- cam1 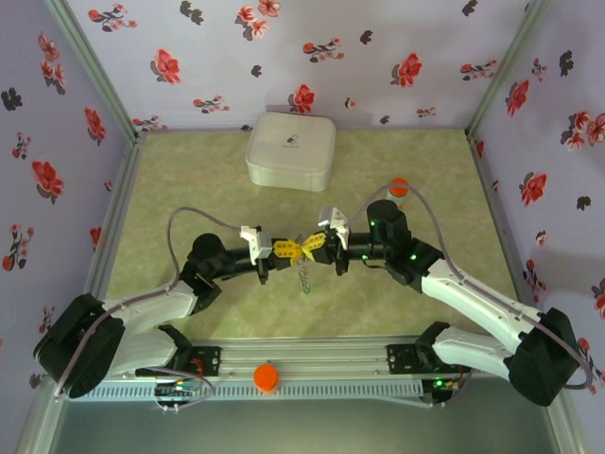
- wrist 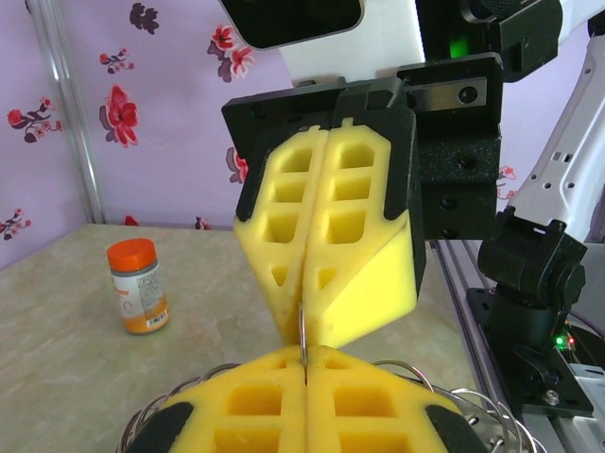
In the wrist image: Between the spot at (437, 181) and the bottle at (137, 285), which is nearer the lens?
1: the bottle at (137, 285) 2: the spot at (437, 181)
2

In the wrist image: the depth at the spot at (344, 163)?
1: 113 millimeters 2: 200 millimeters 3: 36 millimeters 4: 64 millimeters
1

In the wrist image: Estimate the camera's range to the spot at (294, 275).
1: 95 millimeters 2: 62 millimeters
1

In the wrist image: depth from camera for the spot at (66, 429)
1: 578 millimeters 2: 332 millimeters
2

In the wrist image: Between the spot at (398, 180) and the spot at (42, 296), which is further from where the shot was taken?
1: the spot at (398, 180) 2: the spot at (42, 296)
2

